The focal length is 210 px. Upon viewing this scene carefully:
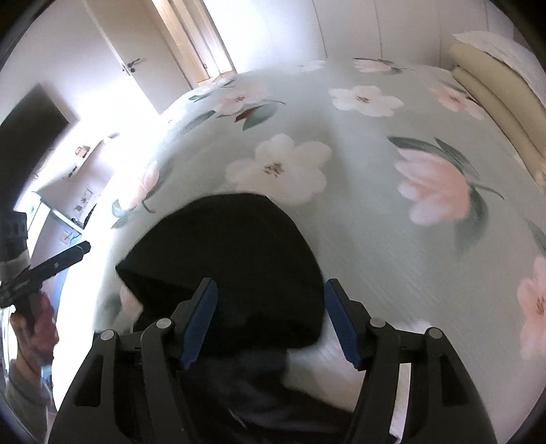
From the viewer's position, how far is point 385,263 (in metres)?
0.238

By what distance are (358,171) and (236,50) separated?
67.85 inches

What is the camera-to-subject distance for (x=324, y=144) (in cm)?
37.1

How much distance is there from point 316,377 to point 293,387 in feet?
0.101

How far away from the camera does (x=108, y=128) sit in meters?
1.367

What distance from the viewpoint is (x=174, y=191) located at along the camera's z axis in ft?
1.418

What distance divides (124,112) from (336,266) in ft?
7.674

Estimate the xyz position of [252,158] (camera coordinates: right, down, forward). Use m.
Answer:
(-0.039, -0.140, 0.406)

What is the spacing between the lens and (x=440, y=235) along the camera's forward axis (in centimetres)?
22.5

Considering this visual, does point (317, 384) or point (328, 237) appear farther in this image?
point (328, 237)

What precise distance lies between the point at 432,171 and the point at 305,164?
0.233 m

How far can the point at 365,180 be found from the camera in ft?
0.994

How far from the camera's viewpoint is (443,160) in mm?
277

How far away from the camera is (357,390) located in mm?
173

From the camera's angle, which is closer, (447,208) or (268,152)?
(447,208)

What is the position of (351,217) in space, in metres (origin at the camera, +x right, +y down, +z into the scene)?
(0.113, -0.016, 0.282)

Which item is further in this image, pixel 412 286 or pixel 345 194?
pixel 345 194
